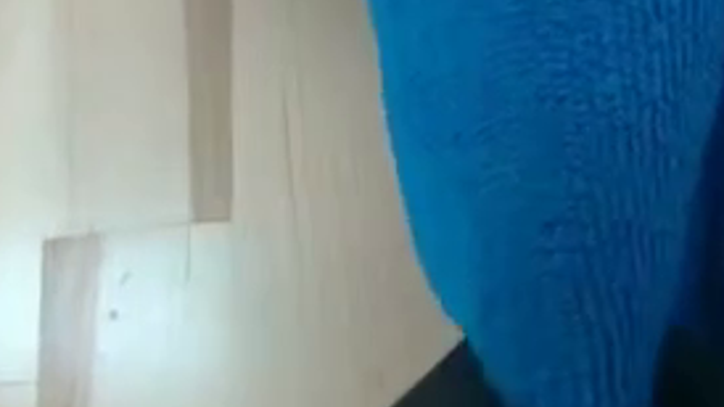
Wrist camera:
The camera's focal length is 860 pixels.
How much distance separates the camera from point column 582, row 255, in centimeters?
8.8 centimeters
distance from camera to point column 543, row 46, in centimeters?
9.7 centimeters
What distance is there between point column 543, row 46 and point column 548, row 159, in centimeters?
1.4 centimeters
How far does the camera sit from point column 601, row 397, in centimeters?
8.0 centimeters
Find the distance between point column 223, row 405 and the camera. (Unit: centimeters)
13.3 centimeters
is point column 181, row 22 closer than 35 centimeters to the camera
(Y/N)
Y
